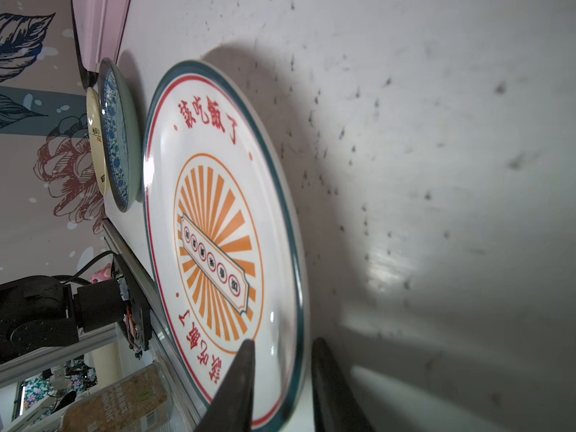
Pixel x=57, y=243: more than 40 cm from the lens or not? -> yes
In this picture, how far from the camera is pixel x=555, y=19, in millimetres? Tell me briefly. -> Pixel x=555, y=19 lies at roughly 42 mm from the camera.
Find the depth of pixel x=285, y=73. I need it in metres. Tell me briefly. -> Along the camera's viewing axis, pixel x=285, y=73 is 0.087 m out.
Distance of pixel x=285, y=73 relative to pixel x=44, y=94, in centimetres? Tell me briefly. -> The segment joining pixel x=44, y=94 and pixel x=285, y=73 has a length of 67.9 cm.
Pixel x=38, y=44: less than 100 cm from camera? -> yes
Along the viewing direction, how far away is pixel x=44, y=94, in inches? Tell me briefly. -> Pixel x=44, y=94 has a depth from the camera of 19.5 in.
